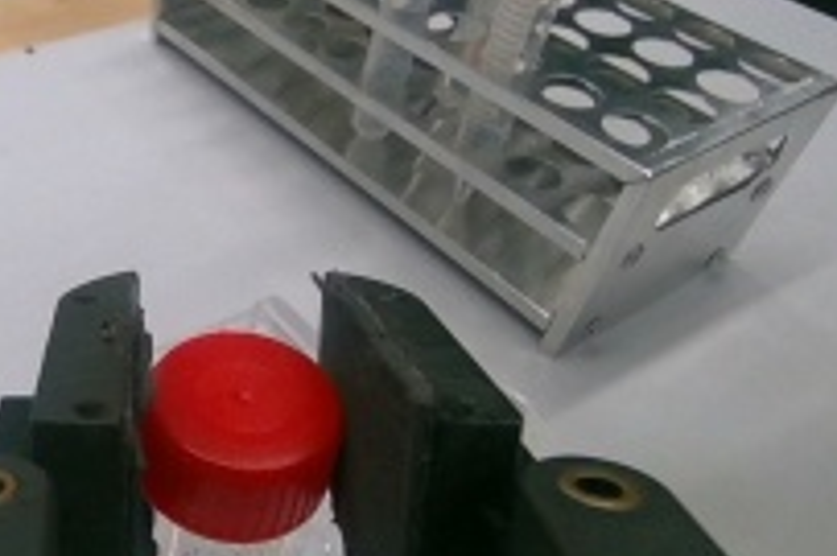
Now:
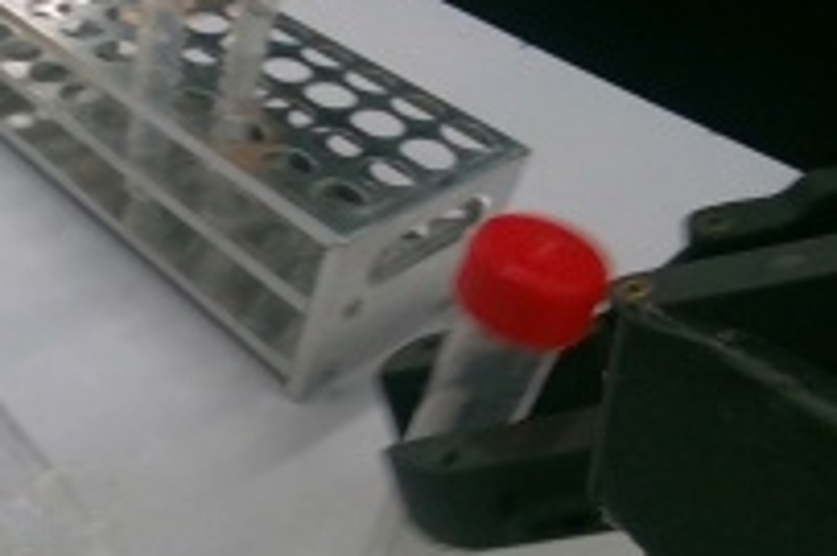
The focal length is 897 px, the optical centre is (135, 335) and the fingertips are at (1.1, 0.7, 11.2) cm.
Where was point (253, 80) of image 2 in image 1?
[512, 5]
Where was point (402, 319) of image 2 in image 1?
[671, 272]
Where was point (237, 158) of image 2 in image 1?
[511, 85]
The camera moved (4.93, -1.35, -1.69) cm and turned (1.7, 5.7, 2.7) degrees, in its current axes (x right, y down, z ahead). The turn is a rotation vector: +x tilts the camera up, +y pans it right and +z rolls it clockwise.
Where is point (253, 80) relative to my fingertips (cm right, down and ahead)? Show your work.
Match in image 1: (512, 5)
Lens distortion: small
With the camera's turn undone = (512, 5) rotated by (-1.7, -5.7, -2.7) degrees = (393, 31)
Parallax in x = 393 - 253 = 140 px
Pixels from centre = 393 - 135 = 258 px
Depth = (focal length * move right - pixels from centre * move ahead) / parallax = (897 * 4.93 - 258 * (-1.69)) / 140 = (4422.21 - (-436.02)) / 140 = 4858.23 / 140 = 34.7 cm
Right of the camera = (x - centre x) * depth / focal length = (253 - 135) * 34.7 / 897 = 4.6 cm
Down from the camera = (y - centre y) * depth / focal length = (80 - 335) * 34.7 / 897 = -9.9 cm
From the fingertips = (right, down, depth) - fingertips = (4.6, -9.9, 34.7) - (1.1, 0.7, 11.2) = (3.5, -10.6, 23.5) cm
Between the fingers? no
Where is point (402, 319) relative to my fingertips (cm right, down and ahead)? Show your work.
Match in image 1: (671, 272)
Lens distortion: small
With the camera's turn undone = (671, 272) rotated by (-1.7, -5.7, -2.7) degrees = (553, 279)
Parallax in x = 553 - 402 = 151 px
Pixels from centre = 553 - 135 = 418 px
Depth = (focal length * move right - pixels from centre * move ahead) / parallax = (897 * 4.93 - 418 * (-1.69)) / 151 = (4422.21 - (-706.42)) / 151 = 5128.63 / 151 = 34.0 cm
Right of the camera = (x - centre x) * depth / focal length = (402 - 135) * 34.0 / 897 = 10.1 cm
Down from the camera = (y - centre y) * depth / focal length = (319 - 335) * 34.0 / 897 = -0.6 cm
From the fingertips = (right, down, depth) - fingertips = (10.1, -0.6, 34.0) - (1.1, 0.7, 11.2) = (9.0, -1.3, 22.8) cm
Between the fingers? no
